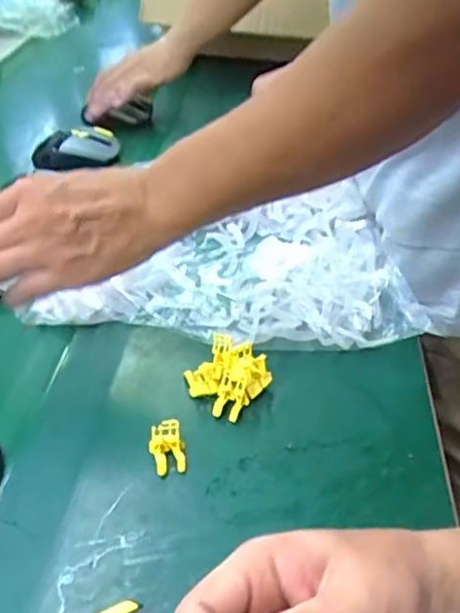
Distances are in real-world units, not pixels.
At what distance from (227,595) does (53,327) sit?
356mm

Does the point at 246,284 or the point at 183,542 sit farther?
the point at 246,284

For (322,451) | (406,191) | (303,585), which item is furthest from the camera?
(406,191)

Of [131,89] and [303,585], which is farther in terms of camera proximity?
[131,89]

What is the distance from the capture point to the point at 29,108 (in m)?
1.42

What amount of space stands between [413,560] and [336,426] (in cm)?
16.3

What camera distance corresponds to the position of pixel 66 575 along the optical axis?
0.35 metres

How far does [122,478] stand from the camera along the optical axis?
0.41m

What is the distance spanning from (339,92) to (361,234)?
0.32 m

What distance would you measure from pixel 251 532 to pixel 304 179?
22.3cm

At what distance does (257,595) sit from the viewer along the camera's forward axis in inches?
9.67

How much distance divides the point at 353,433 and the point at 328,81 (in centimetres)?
25.2

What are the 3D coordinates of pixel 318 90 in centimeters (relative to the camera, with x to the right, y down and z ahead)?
(4.4, -10.7, 29.3)

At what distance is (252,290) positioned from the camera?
0.54 meters

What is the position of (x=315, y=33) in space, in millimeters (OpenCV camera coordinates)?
(150, -479, 1033)

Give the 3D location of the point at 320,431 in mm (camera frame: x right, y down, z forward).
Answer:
(66, 92, 431)

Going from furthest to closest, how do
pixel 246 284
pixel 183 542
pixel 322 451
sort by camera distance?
pixel 246 284 > pixel 322 451 > pixel 183 542

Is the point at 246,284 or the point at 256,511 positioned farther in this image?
the point at 246,284

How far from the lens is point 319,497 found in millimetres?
390

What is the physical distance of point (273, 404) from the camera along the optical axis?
45.9 cm

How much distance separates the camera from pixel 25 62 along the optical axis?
1389mm

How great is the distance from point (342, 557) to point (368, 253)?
0.36 m

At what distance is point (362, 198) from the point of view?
0.61m
